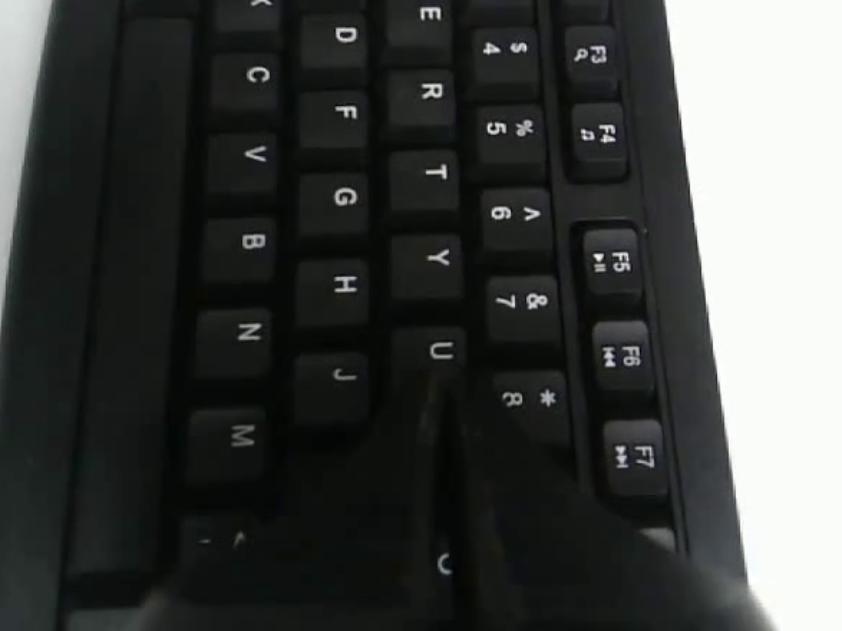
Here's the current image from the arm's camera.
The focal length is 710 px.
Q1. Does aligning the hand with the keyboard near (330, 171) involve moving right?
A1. no

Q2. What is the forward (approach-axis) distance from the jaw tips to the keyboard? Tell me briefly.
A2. The keyboard is 1.9 inches ahead.

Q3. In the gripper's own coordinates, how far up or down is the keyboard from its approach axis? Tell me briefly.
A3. Estimate: 1.5 inches up.

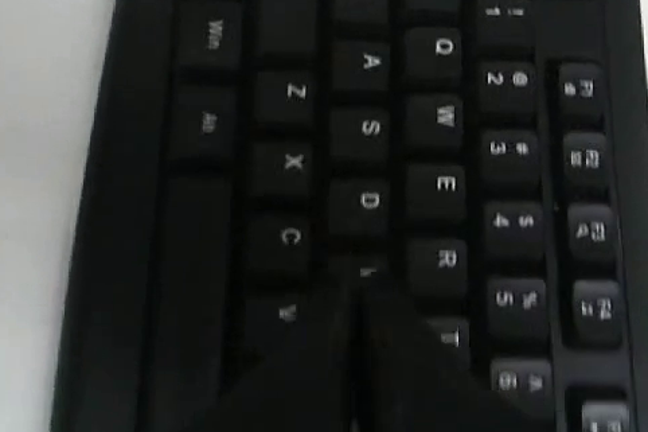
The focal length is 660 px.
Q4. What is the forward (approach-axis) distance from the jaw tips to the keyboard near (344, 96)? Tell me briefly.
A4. The keyboard is 2.5 inches ahead.

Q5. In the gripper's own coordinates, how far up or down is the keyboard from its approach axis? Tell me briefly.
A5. Estimate: 1.3 inches up.

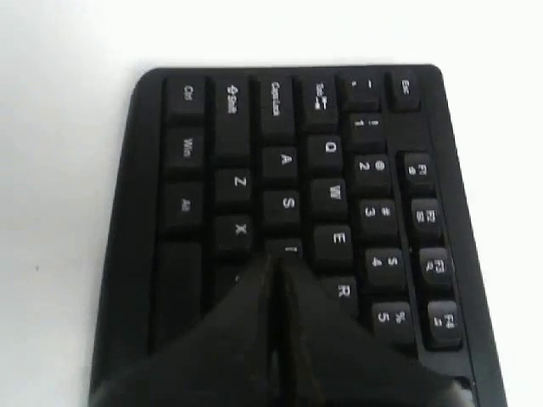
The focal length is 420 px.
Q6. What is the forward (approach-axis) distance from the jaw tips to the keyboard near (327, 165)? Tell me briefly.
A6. The keyboard is 2.5 inches ahead.

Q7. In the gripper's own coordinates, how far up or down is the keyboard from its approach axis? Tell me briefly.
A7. Estimate: 0.8 inches up.

